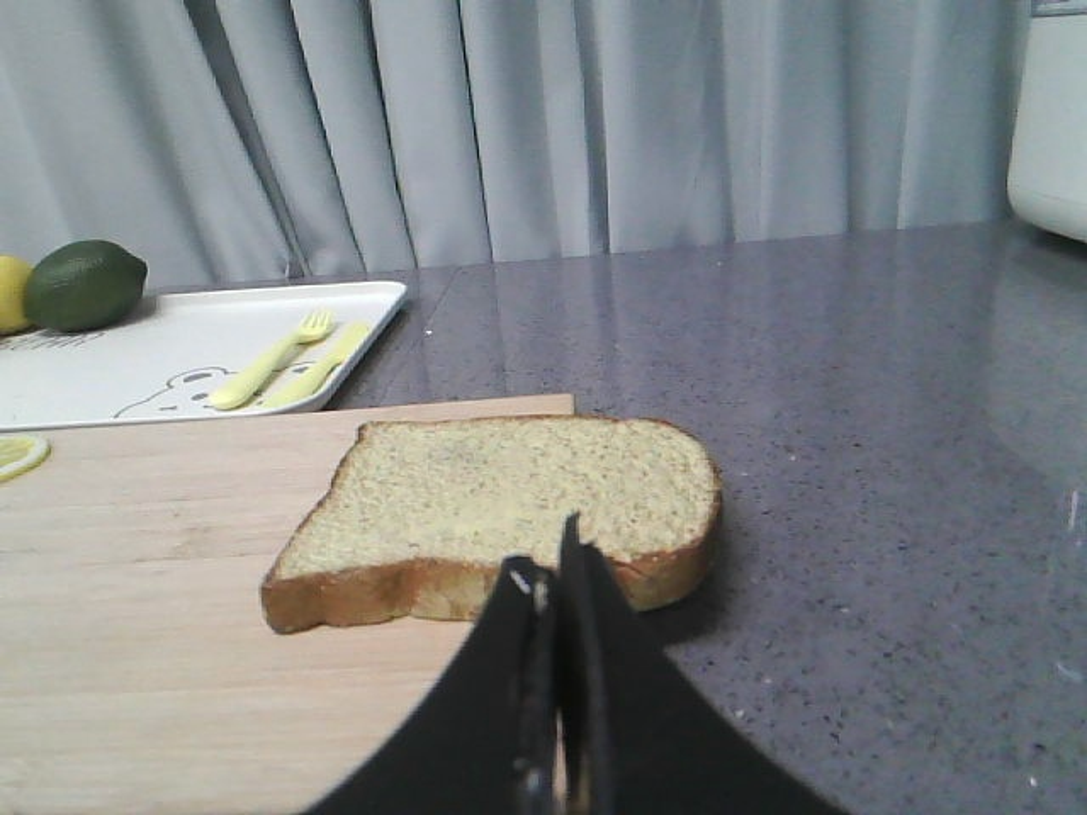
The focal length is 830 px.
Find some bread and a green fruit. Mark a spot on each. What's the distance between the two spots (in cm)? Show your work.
Bread: pixel (428, 501), depth ≈ 28.8 cm
Green fruit: pixel (85, 284), depth ≈ 62.9 cm
Difference in the image plane ≈ 32.2 cm
Depth difference = 62.9 - 28.8 = 34.1 cm
Straight-line distance = √(difference in the image plane² + depth difference²) = √(32.2² + 34.1²) = 46.9 cm
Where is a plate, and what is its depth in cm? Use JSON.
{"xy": [145, 369], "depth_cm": 55.5}
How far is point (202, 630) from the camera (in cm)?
26.3
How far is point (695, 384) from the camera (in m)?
0.453
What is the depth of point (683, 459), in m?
0.302
